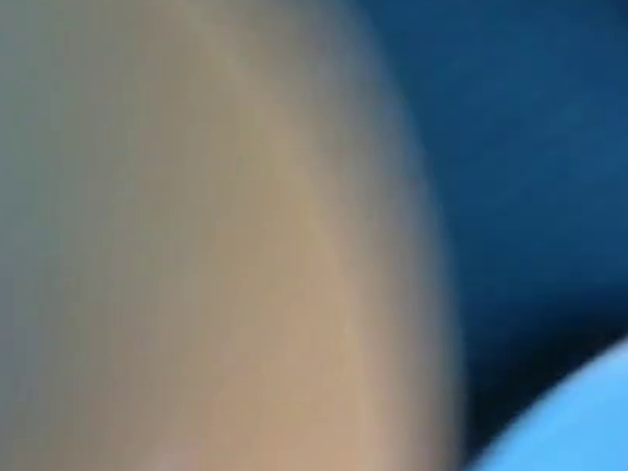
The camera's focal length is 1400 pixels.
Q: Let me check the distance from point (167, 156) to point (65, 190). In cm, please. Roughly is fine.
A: ~2 cm
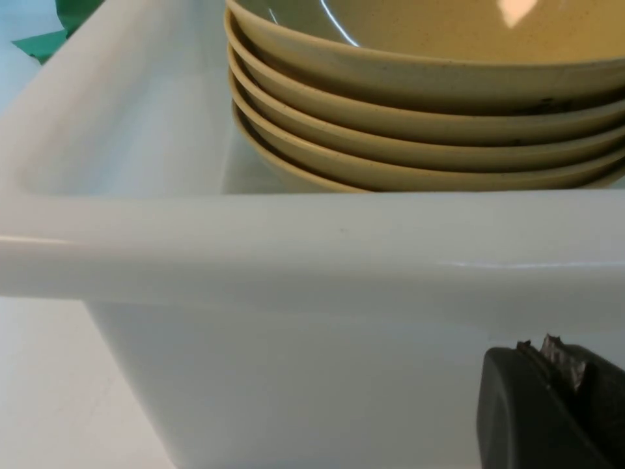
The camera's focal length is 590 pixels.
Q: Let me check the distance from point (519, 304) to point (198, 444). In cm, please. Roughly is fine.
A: ~15 cm
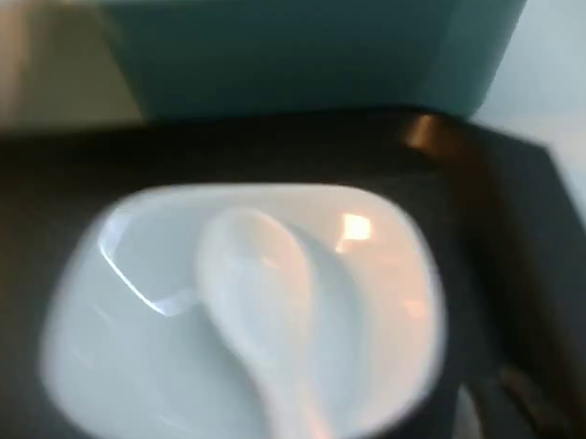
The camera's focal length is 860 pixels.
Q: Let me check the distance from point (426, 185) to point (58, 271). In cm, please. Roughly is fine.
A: ~16 cm
